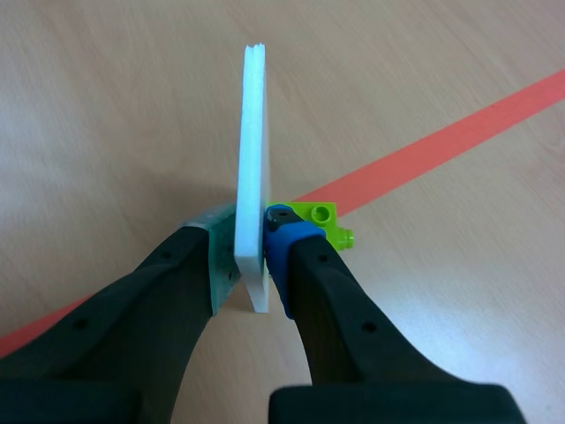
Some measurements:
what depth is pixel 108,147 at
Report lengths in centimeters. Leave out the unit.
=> 19.3
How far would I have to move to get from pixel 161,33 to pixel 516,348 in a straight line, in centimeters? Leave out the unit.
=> 28.3
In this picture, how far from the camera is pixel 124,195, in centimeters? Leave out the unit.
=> 18.3
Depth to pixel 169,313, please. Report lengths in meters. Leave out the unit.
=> 0.086
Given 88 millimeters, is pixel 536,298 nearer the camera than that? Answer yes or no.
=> No
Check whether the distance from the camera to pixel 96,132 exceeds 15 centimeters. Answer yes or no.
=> Yes
